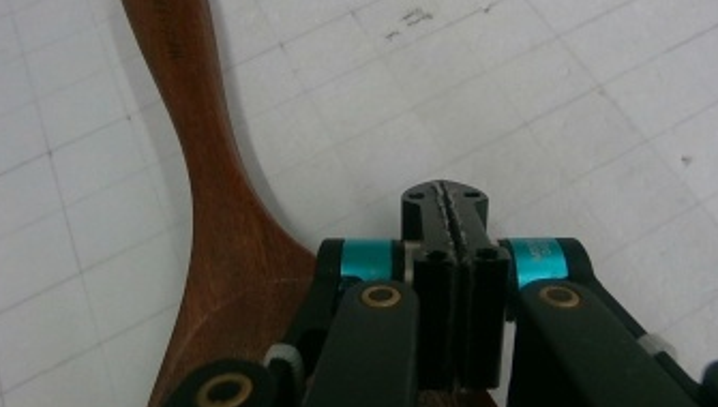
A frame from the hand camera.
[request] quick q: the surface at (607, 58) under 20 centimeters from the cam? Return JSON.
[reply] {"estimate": true}
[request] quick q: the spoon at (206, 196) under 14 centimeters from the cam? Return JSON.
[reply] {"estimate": true}
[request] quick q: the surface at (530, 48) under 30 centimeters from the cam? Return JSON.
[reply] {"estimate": true}
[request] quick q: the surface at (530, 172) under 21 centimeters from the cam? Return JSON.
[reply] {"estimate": true}
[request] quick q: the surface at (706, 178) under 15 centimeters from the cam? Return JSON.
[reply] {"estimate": true}
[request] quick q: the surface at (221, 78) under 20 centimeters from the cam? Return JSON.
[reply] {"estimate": true}
